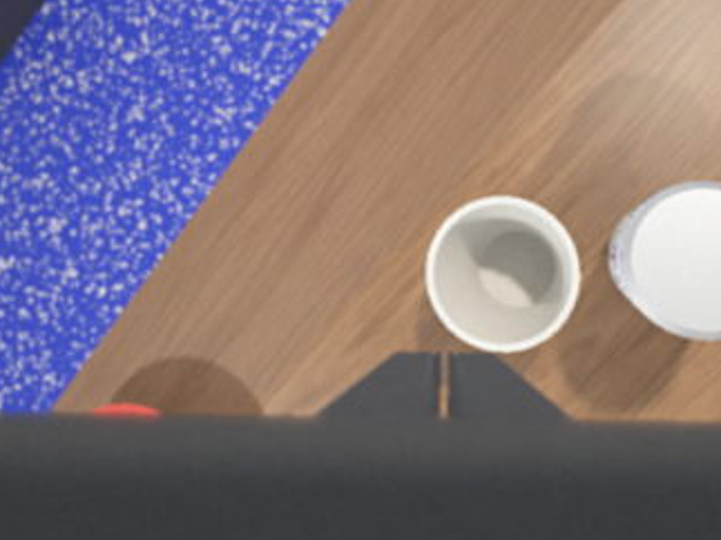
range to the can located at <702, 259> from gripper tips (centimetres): 18
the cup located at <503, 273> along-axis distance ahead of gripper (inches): 11
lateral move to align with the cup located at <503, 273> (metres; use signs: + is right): +0.03
